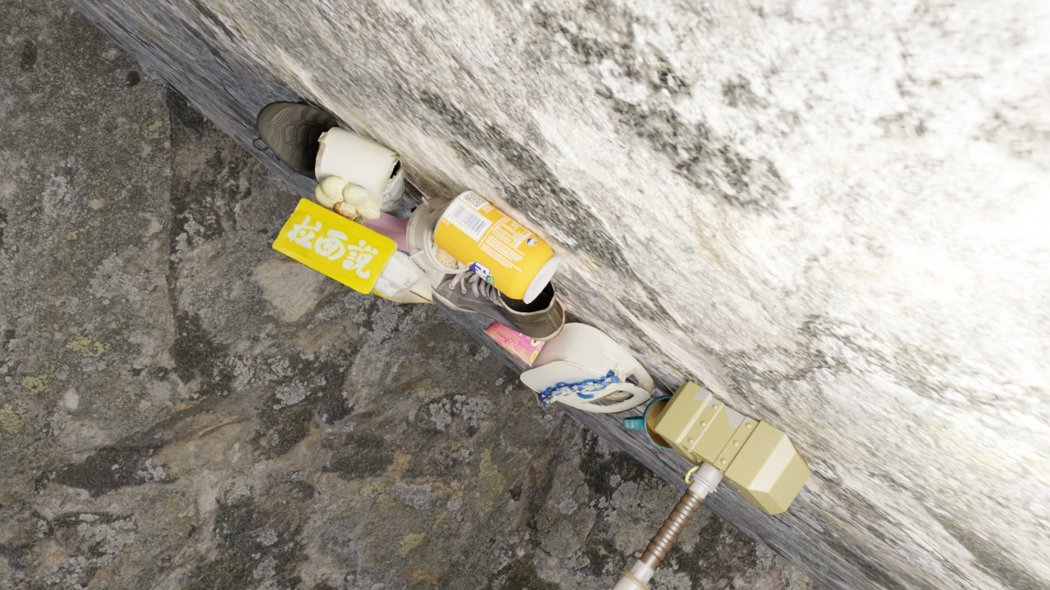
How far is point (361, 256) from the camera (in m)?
1.033
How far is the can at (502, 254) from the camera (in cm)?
90.4
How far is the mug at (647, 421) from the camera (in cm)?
123.1
